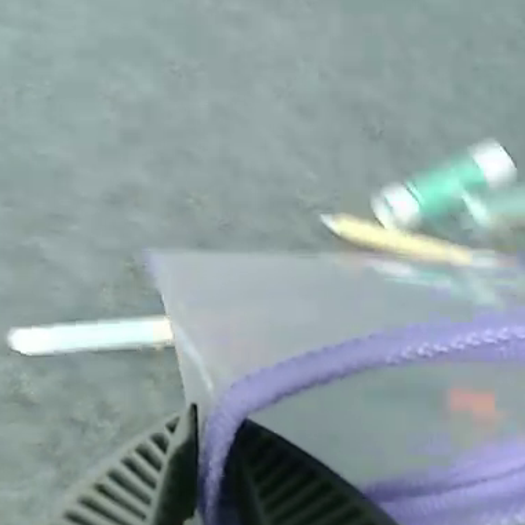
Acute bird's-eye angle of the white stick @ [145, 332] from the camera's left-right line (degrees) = 8
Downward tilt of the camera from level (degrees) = 57
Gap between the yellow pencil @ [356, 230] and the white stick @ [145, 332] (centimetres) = 10.3
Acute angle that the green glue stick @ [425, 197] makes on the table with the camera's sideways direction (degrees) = 32
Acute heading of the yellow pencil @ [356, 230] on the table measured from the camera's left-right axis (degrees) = 14
